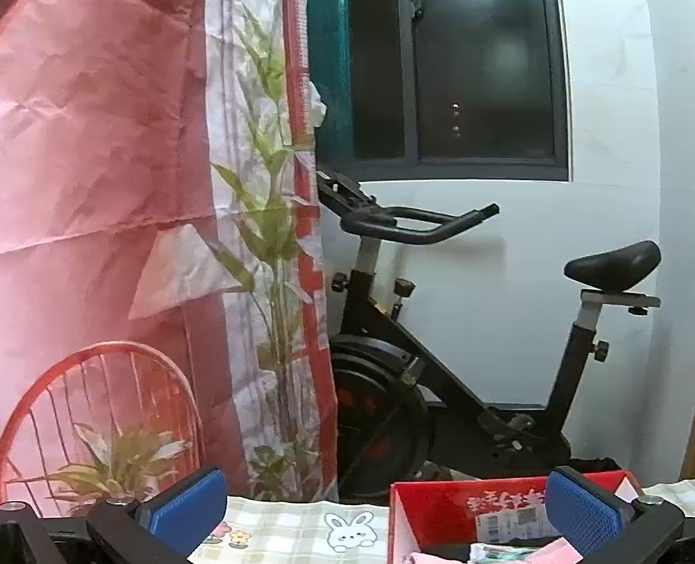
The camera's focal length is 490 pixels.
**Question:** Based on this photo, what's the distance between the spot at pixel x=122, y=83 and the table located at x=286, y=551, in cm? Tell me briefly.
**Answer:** Roughly 70 cm.

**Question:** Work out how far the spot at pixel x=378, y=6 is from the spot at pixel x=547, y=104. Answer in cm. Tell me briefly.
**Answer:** 70 cm

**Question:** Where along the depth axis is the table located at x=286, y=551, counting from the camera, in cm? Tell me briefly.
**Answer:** Depth: 61 cm.

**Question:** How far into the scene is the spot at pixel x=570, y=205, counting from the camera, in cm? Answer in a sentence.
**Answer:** Its depth is about 135 cm.

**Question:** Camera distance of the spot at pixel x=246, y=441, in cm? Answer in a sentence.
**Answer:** I'd say 93 cm.

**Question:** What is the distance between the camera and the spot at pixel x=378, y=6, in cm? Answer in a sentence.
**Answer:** It's about 160 cm away.

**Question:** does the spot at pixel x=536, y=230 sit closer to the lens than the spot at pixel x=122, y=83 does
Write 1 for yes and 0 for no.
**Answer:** 0

